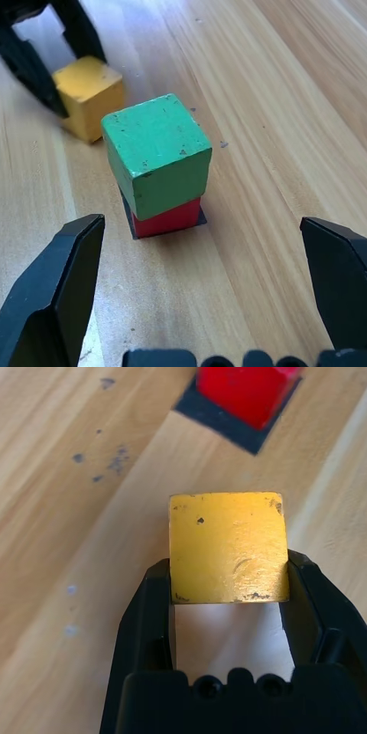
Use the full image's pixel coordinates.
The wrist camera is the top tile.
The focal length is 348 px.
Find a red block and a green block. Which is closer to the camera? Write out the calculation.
Red block: pixel (165, 221), depth ~ 20.9 cm
Green block: pixel (157, 154), depth ~ 15.4 cm
Compare the depths: 15.4 < 20.9
Closer: green block
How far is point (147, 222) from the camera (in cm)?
20.5
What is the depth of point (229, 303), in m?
0.199
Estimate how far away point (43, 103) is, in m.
0.236
